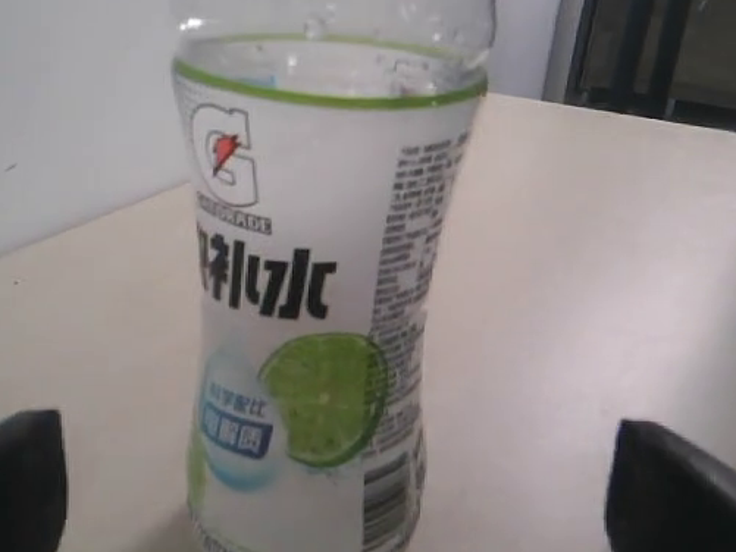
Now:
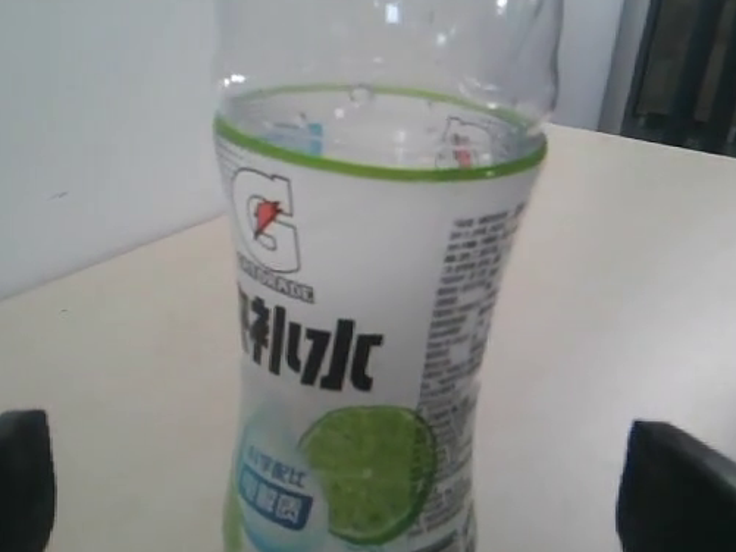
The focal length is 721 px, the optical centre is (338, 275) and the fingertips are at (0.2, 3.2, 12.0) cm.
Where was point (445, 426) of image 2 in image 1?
[396, 351]
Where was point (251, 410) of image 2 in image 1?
[212, 348]
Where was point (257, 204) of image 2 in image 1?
[216, 140]
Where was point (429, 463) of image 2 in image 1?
[381, 387]
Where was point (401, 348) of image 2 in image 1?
[354, 275]
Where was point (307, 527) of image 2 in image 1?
[268, 455]
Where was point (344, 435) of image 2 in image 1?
[302, 363]
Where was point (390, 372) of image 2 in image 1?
[343, 298]
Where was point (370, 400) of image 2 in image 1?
[326, 327]
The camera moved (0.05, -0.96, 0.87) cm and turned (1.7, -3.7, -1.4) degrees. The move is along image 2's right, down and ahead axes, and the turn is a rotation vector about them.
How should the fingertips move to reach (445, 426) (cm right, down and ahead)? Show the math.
Match in image 1: (396, 351)
Lens distortion: small
Without the rotation = (396, 351) rotated by (-1.7, 3.7, 1.4) degrees = (441, 375)
Shift in y = 375 - 426 = -51 px
Pixels from centre = 375 - 275 = 100 px
Depth = (focal length * move down - pixels from centre * move ahead) / shift = (721 * (-0.96) - 100 * 0.87) / (-51) = (-692.16 - 87) / (-51) = -779.16 / (-51) = 15.3 cm
Right of the camera = (x - centre x) * depth / focal length = (445 - 338) * 15.3 / 721 = 2.3 cm
Down from the camera = (y - centre y) * depth / focal length = (426 - 275) * 15.3 / 721 = 3.2 cm
Offset = (right, down, depth) - fingertips = (2.3, 3.2, 15.3) - (0.2, 3.2, 12.0) = (2.1, 0.0, 3.3) cm
Is that point where the fingertips would close? no
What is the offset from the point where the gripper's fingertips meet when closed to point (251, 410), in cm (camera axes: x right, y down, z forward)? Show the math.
Match in image 1: (212, 348)
Lens distortion: small
Without the rotation = (212, 348) rotated by (-1.7, 3.7, 1.4) degrees = (257, 366)
Shift in y = 366 - 410 = -44 px
Pixels from centre = 366 - 275 = 91 px
Depth = (focal length * move down - pixels from centre * move ahead) / shift = (721 * (-0.96) - 91 * 0.87) / (-44) = (-692.16 - 79.17) / (-44) = -771.33 / (-44) = 17.5 cm
Right of the camera = (x - centre x) * depth / focal length = (251 - 338) * 17.5 / 721 = -2.1 cm
Down from the camera = (y - centre y) * depth / focal length = (410 - 275) * 17.5 / 721 = 3.3 cm
Offset = (right, down, depth) - fingertips = (-2.1, 3.3, 17.5) - (0.2, 3.2, 12.0) = (-2.3, 0.1, 5.5) cm
Is that point where the fingertips would close? no
